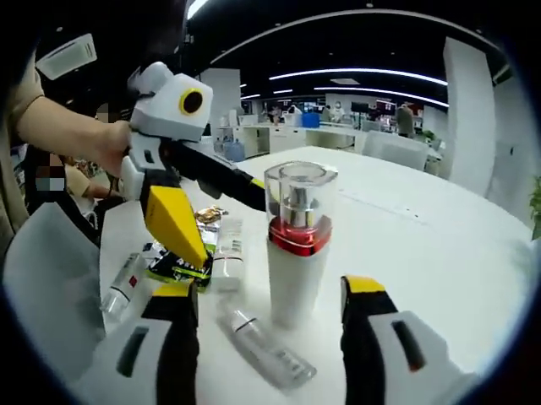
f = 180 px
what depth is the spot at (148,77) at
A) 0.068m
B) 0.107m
B
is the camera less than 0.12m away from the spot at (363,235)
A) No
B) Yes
A
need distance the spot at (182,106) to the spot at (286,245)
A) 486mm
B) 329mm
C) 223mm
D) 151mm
D
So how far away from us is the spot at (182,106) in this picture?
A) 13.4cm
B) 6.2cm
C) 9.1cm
A
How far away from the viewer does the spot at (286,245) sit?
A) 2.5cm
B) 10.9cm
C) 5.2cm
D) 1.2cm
B
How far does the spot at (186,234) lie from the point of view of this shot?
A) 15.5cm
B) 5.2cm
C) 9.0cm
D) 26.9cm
C
